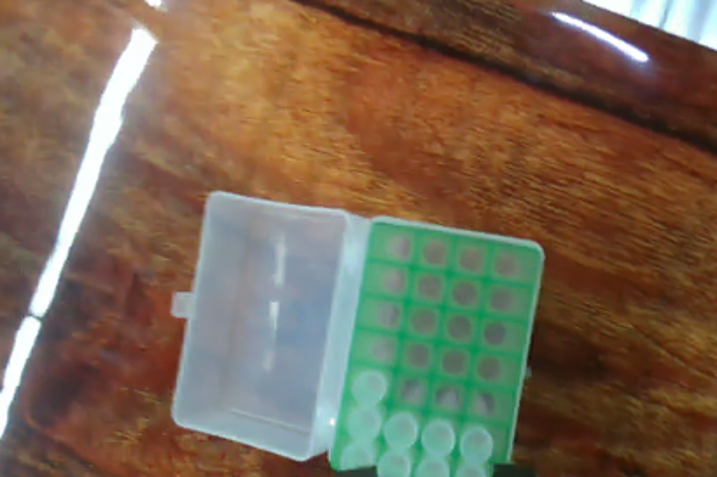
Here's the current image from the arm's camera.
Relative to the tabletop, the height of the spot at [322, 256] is 4.0 cm.
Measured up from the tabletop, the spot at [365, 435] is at 14.1 cm.
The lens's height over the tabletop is 51.2 cm.
